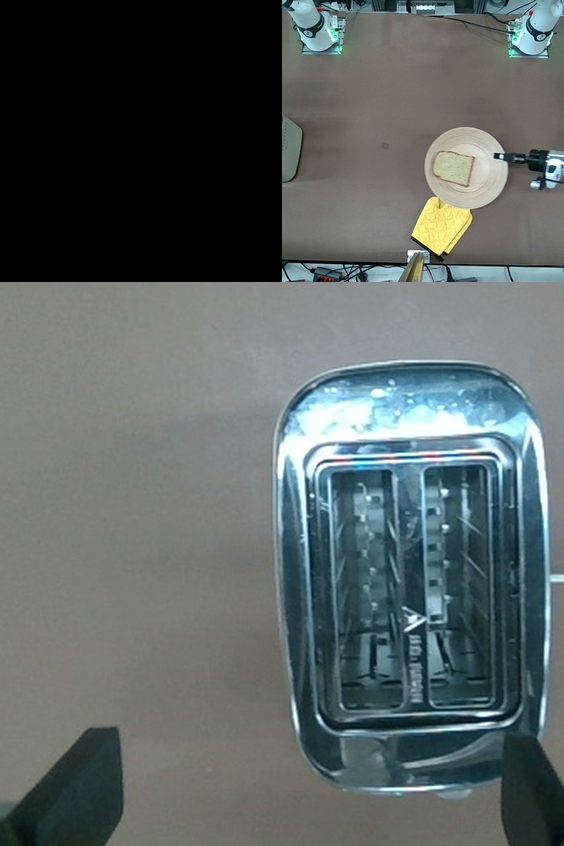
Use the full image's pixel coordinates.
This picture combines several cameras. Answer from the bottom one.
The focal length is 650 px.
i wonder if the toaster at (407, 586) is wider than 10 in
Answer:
no
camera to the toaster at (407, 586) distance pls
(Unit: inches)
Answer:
14.5
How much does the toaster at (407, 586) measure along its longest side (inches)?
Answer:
9.7
